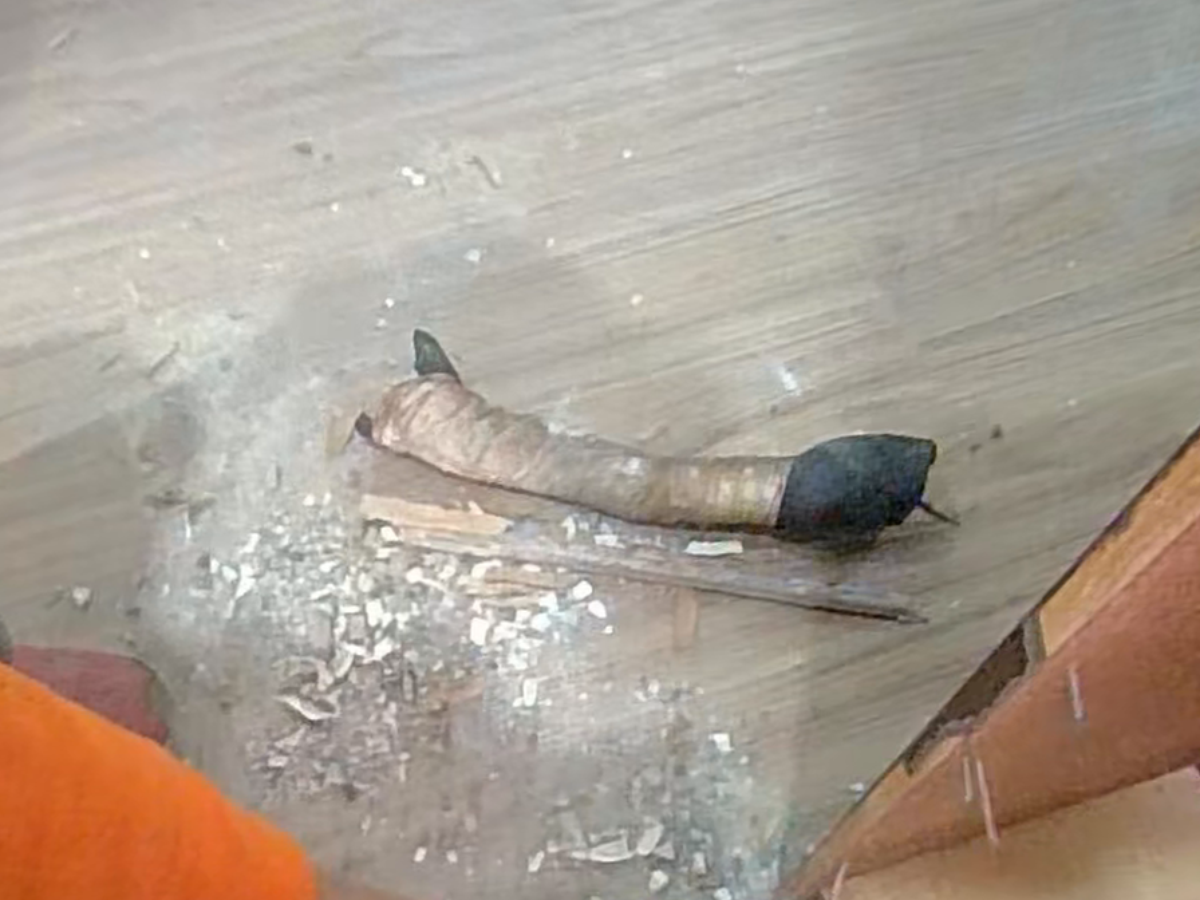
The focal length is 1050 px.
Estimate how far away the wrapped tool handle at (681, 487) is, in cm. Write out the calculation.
Edges: (379, 396), (918, 511)
Physical size ≈ 30.6 cm
Size in pixels = sqrt((918 - 379)^2 + (511 - 396)^2) = 551 px
Depth = focal length * physical size / size in pixels = 1050 * 30.6 / 551 = 58.3 cm
